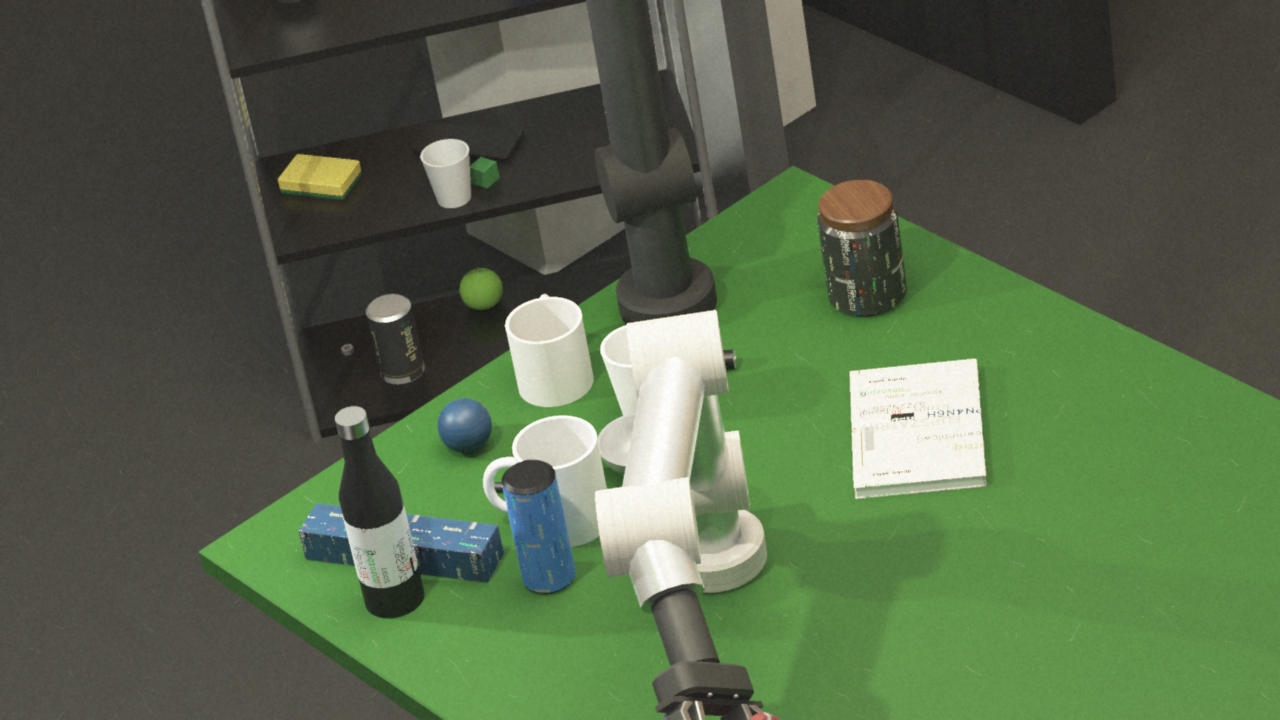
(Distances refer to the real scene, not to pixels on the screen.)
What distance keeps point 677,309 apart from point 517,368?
0.188 m

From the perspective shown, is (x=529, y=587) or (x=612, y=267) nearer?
(x=529, y=587)

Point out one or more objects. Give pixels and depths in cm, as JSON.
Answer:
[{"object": "box", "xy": [430, 540], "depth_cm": 367.9}, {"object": "book", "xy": [917, 429], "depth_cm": 374.5}]

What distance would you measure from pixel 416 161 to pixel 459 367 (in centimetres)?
32.2

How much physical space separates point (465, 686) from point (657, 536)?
0.415 meters

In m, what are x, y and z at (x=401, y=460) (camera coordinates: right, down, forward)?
(-0.248, 0.104, 3.853)

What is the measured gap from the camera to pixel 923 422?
3.753 metres

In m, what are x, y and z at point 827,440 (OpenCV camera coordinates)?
(0.191, 0.082, 3.776)

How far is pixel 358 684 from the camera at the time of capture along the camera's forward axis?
4921 millimetres

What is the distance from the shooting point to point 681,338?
3.348 m

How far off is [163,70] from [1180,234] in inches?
71.31

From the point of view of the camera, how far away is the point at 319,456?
209.90 inches

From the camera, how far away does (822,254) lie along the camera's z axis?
392.1 cm

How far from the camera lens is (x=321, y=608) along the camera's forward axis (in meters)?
3.680

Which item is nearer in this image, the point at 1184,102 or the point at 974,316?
the point at 974,316

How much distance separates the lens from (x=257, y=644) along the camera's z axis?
5.017 metres

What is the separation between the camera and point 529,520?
3586mm

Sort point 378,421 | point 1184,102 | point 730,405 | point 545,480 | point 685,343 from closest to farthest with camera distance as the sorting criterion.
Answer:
point 685,343
point 545,480
point 730,405
point 378,421
point 1184,102
